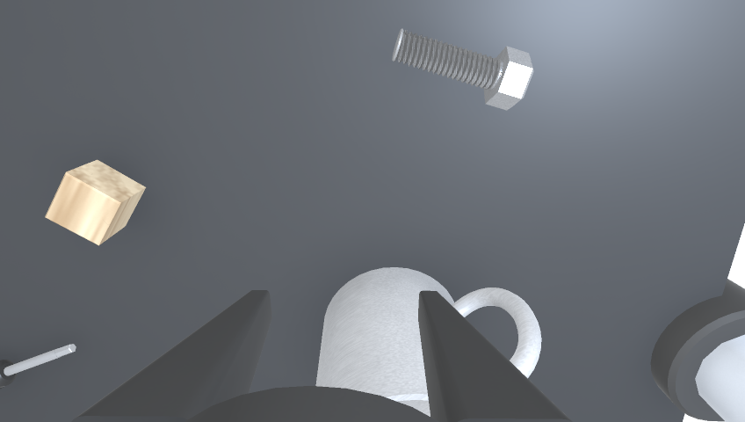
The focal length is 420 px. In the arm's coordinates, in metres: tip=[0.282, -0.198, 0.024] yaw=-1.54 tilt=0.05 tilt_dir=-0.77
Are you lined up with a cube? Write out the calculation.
Cube: pixel (95, 201)
Going straight down, the gripper lands at: (350, 200)
Error right in the image ~ -0.126 m
Error up in the image ~ 0.010 m
Image right, in the arm's axes = (cos(yaw), sin(yaw)) = (cos(-1.54), sin(-1.54)) = (0.031, -1.000)
Image up, in the arm's axes = (-sin(yaw), cos(yaw)) = (1.000, 0.031)
Move = error right * image right + error up * image up = -0.126 * (0.031, -1.000) + 0.010 * (1.000, 0.031) = (0.006, 0.126) m
Target = tip + move = (0.282, -0.198) + (0.006, 0.126) = (0.288, -0.072) m
Distance to move = sqrt(0.006**2 + 0.126**2) = 0.126 m
Lined up (within 0.02 m)? 0.126 >= 0.02, so no
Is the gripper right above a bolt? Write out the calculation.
Bolt: pixel (470, 67)
Going straight down, the gripper lands at: (350, 200)
Error right in the image ~ 0.059 m
Error up in the image ~ 0.073 m
Image right, in the arm's axes = (cos(yaw), sin(yaw)) = (cos(-1.54), sin(-1.54)) = (0.031, -1.000)
Image up, in the arm's axes = (-sin(yaw), cos(yaw)) = (1.000, 0.031)
Move = error right * image right + error up * image up = 0.059 * (0.031, -1.000) + 0.073 * (1.000, 0.031) = (0.075, -0.057) m
Target = tip + move = (0.282, -0.198) + (0.075, -0.057) = (0.357, -0.255) m
Distance to move = sqrt(0.075**2 + (-0.057)**2) = 0.094 m
Lined up (within 0.02 m)? 0.094 >= 0.02, so no
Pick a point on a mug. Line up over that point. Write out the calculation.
Mug: pixel (389, 333)
Going straight down, the gripper lands at: (350, 200)
Error right in the image ~ 0.020 m
Error up in the image ~ -0.045 m
Image right, in the arm's axes = (cos(yaw), sin(yaw)) = (cos(-1.54), sin(-1.54)) = (0.031, -1.000)
Image up, in the arm's axes = (-sin(yaw), cos(yaw)) = (1.000, 0.031)
Move = error right * image right + error up * image up = 0.020 * (0.031, -1.000) + (-0.045) * (1.000, 0.031) = (-0.044, -0.021) m
Target = tip + move = (0.282, -0.198) + (-0.044, -0.021) = (0.238, -0.219) m
Distance to move = sqrt((-0.044)**2 + (-0.021)**2) = 0.049 m
Already lined up (within 0.02 m)? 0.049 >= 0.02, so no
